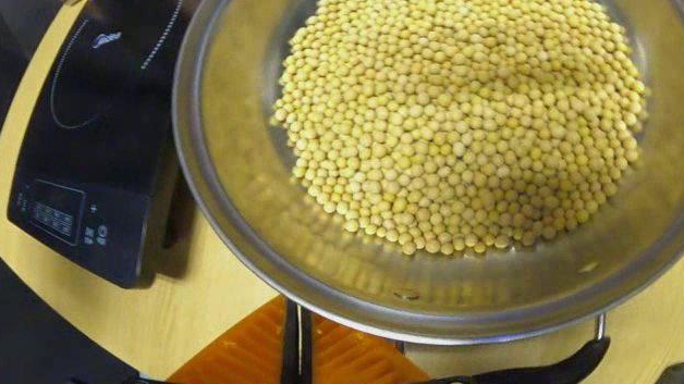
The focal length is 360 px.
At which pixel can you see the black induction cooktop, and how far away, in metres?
(106, 85), 0.200 metres

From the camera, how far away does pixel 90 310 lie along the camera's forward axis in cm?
21.7

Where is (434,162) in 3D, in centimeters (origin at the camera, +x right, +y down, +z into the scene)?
(4.3, -1.5, 15.9)

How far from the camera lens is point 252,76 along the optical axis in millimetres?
185

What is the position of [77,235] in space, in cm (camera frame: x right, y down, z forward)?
(-16.6, 3.9, 17.5)

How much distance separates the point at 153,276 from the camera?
169 millimetres

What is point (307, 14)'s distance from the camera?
19.2 cm

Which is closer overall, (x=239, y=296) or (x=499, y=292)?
(x=499, y=292)

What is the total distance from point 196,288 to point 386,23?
0.709 feet

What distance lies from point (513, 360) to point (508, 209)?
3.49 inches

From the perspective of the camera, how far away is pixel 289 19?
0.190m

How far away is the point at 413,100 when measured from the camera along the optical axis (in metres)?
0.168

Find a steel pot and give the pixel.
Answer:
(239, 118)

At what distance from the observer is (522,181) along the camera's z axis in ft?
0.474

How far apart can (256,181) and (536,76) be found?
153 mm

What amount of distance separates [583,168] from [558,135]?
0.070ft

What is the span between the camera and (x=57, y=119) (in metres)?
0.213

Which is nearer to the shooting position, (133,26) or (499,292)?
(499,292)
